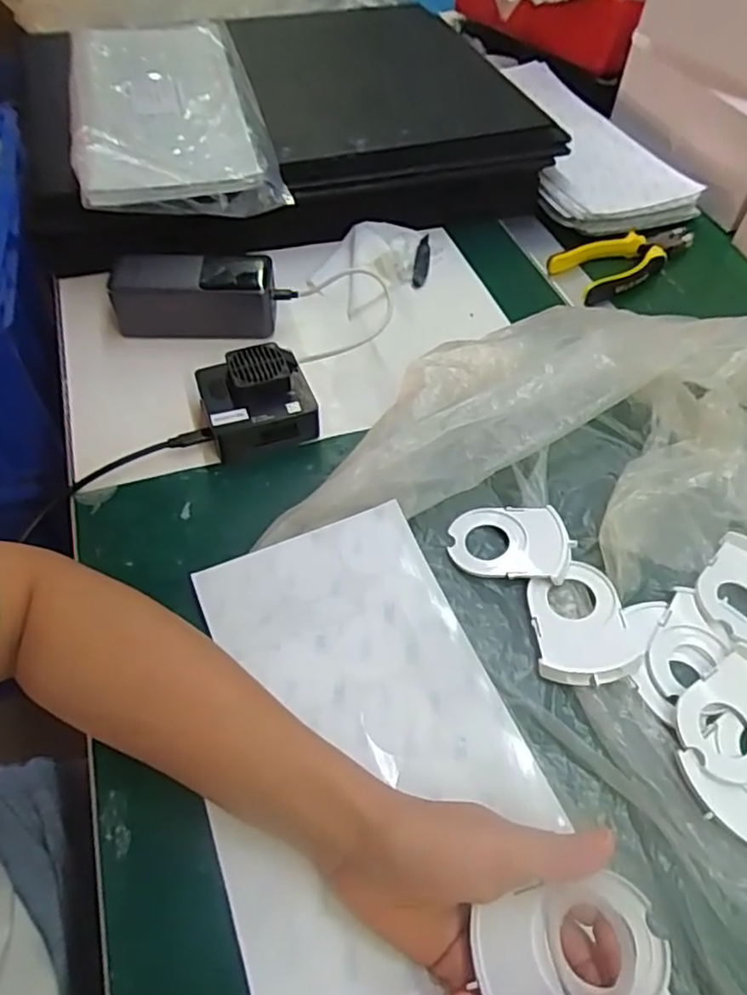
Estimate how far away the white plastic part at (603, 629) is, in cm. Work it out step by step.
Opposite edges: (570, 561), (622, 678)
True size across the view ≈ 7.9 cm
Size in pixels = sqrt((622 - 570)^2 + (678 - 561)^2) = 128 px
Focal length ≈ 640 px
Distance from the camera = focal length * true size / size in pixels = 640 * 7.9 / 128 = 39.5 cm
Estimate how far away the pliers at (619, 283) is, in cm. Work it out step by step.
Opposite edges: (549, 277), (690, 230)
True size across the view ≈ 14.6 cm
Size in pixels = sqrt((690 - 549)^2 + (277 - 230)^2) = 149 px
Distance from the camera = focal length * true size / size in pixels = 640 * 14.6 / 149 = 62.7 cm
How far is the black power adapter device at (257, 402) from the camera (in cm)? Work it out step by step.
Opposite edges: (204, 417), (310, 388)
True size across the view ≈ 8.2 cm
Size in pixels = sqrt((310 - 204)^2 + (417 - 388)^2) = 110 px
Distance from the camera = focal length * true size / size in pixels = 640 * 8.2 / 110 = 47.7 cm
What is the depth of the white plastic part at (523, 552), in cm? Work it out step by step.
Opposite edges: (448, 532), (575, 543)
True size across the view ≈ 8.5 cm
Size in pixels = sqrt((575 - 448)^2 + (543 - 532)^2) = 127 px
Distance from the camera = focal length * true size / size in pixels = 640 * 8.5 / 127 = 42.8 cm
